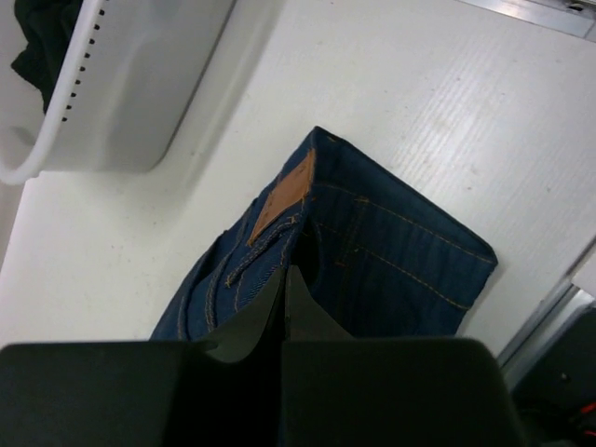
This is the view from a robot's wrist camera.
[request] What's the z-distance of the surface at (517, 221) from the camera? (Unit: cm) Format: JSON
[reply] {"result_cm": 25.5}
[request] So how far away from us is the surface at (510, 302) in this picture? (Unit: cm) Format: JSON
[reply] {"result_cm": 25.8}
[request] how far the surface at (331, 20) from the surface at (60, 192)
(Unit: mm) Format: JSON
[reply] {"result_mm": 487}
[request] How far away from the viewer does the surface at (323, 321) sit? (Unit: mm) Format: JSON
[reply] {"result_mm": 89}
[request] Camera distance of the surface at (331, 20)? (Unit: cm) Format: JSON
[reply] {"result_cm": 32.6}
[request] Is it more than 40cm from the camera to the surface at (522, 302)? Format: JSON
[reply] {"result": false}
